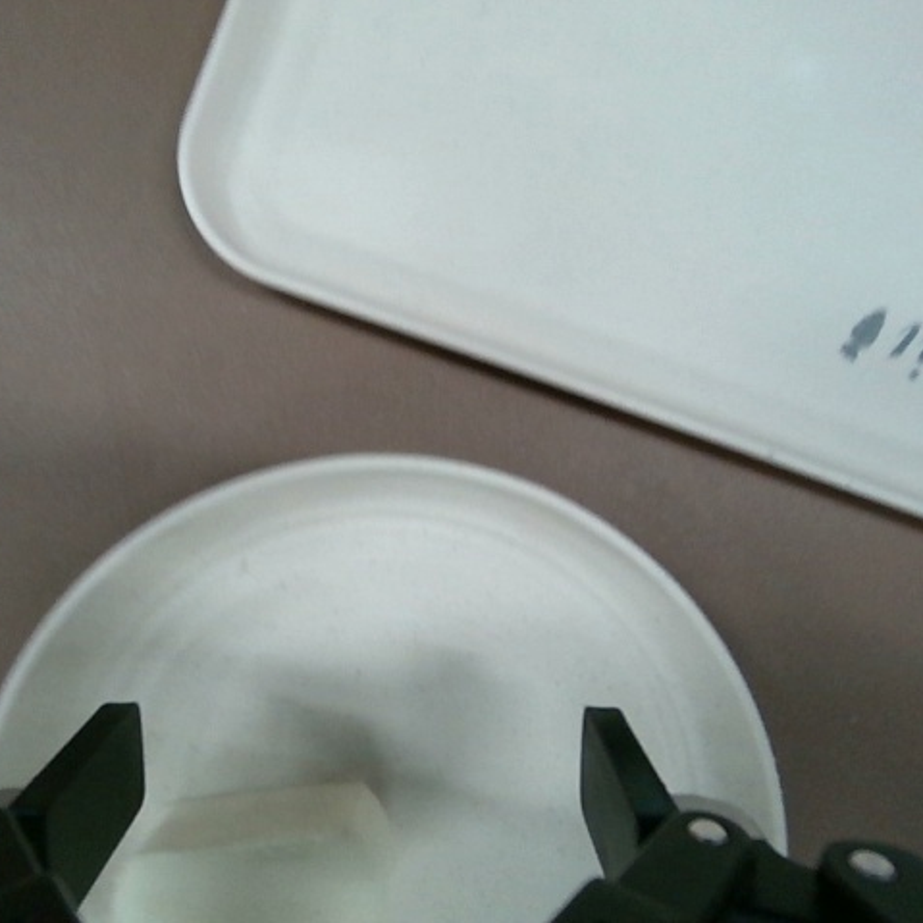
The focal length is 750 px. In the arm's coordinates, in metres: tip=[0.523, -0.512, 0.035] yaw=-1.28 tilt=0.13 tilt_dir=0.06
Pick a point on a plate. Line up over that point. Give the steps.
Plate: at (405, 625)
Where the gripper would land: (366, 706)
Gap right in the picture ≈ 0.011 m
Gap up in the picture ≈ 0.022 m
Picture right, in the arm's axes = (cos(yaw), sin(yaw)) = (cos(-1.28), sin(-1.28)) = (0.287, -0.958)
Picture up, in the arm's axes = (-sin(yaw), cos(yaw)) = (0.958, 0.287)
Move = gap right * picture right + gap up * picture up = 0.011 * (0.287, -0.958) + 0.022 * (0.958, 0.287) = (0.024, -0.004) m
Goal = tip + move = (0.523, -0.512) + (0.024, -0.004) = (0.547, -0.516) m
Distance to move = sqrt(0.024^2 + (-0.004)^2) = 0.024 m
Lined up before moving (within 0.02 m)? 0.024 >= 0.02, so no
